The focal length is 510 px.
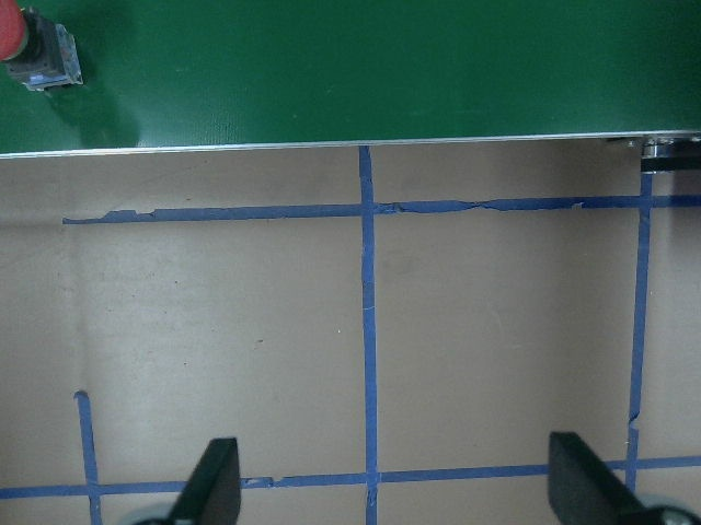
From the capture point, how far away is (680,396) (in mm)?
458

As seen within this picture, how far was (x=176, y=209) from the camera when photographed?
41.7cm

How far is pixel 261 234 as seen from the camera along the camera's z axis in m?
0.423

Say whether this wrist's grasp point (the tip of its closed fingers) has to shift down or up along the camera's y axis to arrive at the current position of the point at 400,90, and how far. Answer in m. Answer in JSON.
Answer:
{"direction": "up", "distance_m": 0.175}

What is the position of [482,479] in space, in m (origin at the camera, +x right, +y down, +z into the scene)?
(0.119, 0.197, 0.462)

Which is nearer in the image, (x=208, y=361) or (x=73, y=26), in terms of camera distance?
(x=73, y=26)

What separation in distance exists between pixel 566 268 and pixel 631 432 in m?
0.167

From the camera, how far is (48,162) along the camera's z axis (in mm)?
407

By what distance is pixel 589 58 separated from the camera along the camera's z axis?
34.5cm

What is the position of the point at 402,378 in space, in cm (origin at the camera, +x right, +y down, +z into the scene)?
(4.4, 10.1, 44.6)

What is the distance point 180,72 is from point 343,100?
0.359 feet

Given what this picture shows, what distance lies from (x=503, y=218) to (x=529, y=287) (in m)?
0.065

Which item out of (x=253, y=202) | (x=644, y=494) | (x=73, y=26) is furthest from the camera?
(x=644, y=494)

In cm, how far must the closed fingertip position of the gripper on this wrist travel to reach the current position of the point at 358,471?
32.4

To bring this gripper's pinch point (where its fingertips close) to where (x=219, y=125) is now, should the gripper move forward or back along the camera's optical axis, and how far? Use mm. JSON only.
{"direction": "forward", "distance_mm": 178}

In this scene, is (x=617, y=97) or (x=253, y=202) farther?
(x=253, y=202)

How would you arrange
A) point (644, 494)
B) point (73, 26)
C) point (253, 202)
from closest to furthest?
point (73, 26), point (253, 202), point (644, 494)

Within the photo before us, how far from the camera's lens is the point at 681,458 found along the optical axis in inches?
18.39

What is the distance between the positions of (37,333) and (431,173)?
0.356 metres

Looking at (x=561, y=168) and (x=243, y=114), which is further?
(x=561, y=168)

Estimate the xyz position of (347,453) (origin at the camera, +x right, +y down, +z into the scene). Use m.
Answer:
(-0.004, 0.169, 0.454)

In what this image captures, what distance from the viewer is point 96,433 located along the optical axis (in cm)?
44.2

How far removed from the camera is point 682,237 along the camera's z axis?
0.436m

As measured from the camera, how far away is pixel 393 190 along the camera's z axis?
0.421m

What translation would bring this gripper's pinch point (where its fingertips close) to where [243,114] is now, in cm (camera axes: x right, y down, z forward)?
(-8.4, -15.8, 17.8)

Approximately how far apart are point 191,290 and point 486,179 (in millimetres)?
264

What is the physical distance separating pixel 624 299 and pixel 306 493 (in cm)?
33.1
